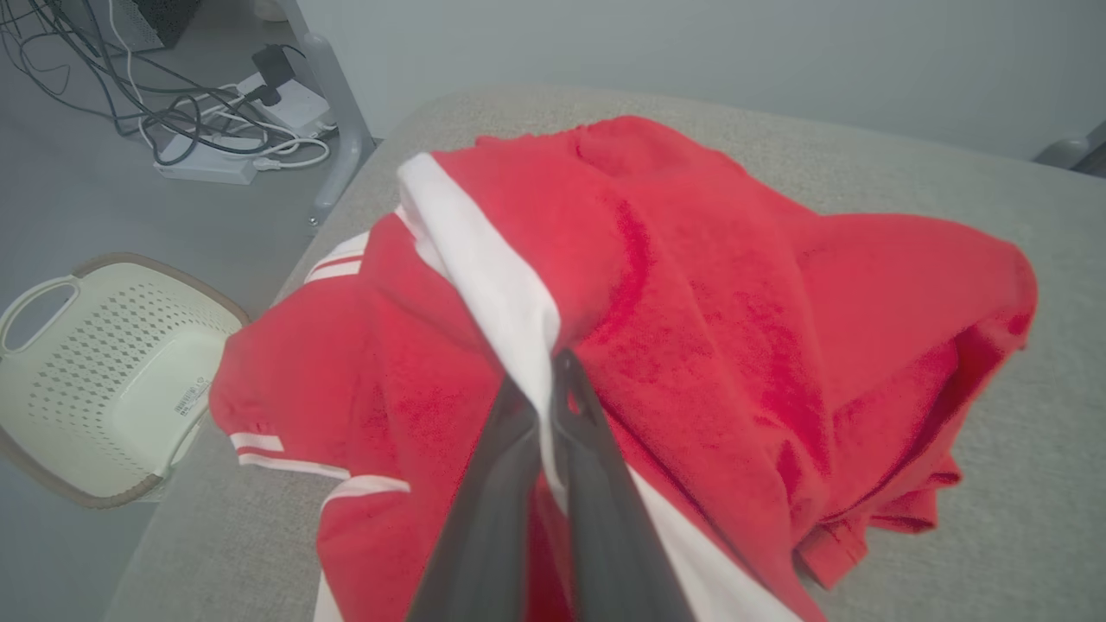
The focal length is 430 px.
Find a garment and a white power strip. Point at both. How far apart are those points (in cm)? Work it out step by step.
Garment: pixel (792, 338), depth ≈ 11.5 cm
White power strip: pixel (301, 111), depth ≈ 86.1 cm
Offset across the image ≈ 69.8 cm
Depth offset = 86.1 − 11.5 = 74.6 cm
Straight-line distance = √(offset across the image² + depth offset²) = √(69.8² + 74.6²) = 102.2 cm
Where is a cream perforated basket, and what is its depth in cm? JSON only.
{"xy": [105, 381], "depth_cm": 53.7}
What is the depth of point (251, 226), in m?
0.73
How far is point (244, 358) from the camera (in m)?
0.18
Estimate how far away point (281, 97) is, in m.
0.88
